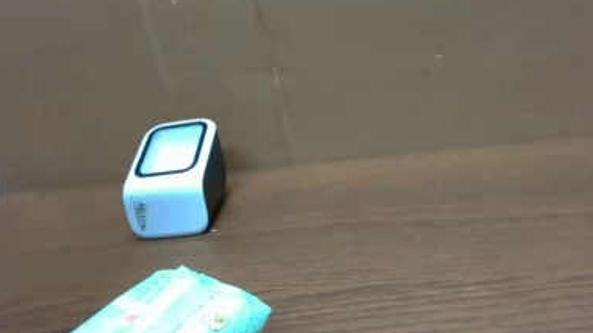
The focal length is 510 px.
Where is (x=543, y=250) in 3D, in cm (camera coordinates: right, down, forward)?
(19.9, 6.8, 39.6)

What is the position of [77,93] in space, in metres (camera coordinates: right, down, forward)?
(-0.288, -0.096, 0.682)

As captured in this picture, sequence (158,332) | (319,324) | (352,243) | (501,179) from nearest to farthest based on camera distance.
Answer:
1. (158,332)
2. (319,324)
3. (352,243)
4. (501,179)

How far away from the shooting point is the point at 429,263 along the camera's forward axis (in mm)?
411

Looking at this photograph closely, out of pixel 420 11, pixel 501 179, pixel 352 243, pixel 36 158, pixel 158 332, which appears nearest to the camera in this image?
pixel 158 332

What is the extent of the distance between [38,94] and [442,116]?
0.529 meters

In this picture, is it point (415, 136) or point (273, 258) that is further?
point (415, 136)

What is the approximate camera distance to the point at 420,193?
52.3 centimetres

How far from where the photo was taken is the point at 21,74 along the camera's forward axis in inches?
27.11

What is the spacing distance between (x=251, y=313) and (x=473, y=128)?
0.433 metres

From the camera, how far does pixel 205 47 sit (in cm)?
61.8

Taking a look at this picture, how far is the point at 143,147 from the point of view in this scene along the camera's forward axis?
0.575 metres

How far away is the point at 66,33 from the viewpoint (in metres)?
0.648

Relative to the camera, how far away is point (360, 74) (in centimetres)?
59.3

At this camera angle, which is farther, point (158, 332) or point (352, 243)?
point (352, 243)

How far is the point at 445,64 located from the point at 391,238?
0.744 ft

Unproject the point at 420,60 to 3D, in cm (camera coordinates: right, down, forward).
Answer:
(14.0, -12.0, 57.2)

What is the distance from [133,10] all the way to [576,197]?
1.722 feet

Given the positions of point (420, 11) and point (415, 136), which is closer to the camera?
point (420, 11)

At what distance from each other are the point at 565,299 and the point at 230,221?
0.331m

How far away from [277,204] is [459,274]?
233mm

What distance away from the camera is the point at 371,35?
1.875ft

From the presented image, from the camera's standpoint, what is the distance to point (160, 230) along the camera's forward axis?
1.754 feet
